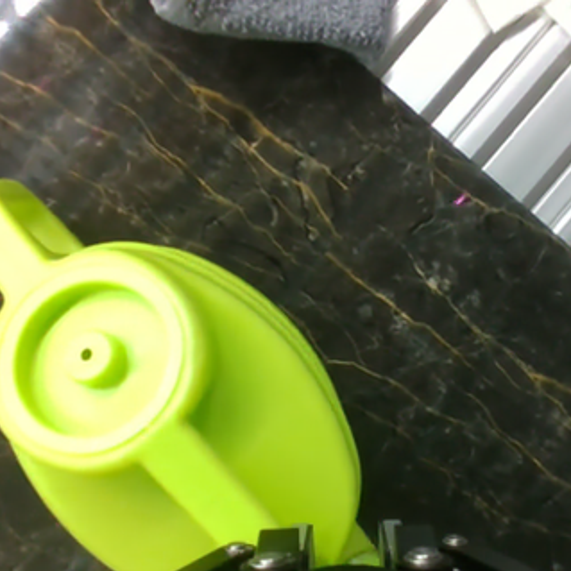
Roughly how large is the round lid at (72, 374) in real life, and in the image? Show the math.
Physical size: about 7.9 cm
Endpoints: (2, 428), (180, 293)
Size in the image = sqrt((180 - 2)^2 + (428 - 293)^2) = 223 px
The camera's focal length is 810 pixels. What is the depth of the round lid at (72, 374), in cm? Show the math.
Depth = focal length * physical size / size in the image = 810 * 7.9 / 223 = 28.7 cm
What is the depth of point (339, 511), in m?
0.329
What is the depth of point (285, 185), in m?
0.464
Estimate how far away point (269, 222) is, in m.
0.463
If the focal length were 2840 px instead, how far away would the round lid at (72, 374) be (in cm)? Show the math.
Depth = focal length * physical size / size in the image = 2840 * 7.9 / 223 = 100.6 cm
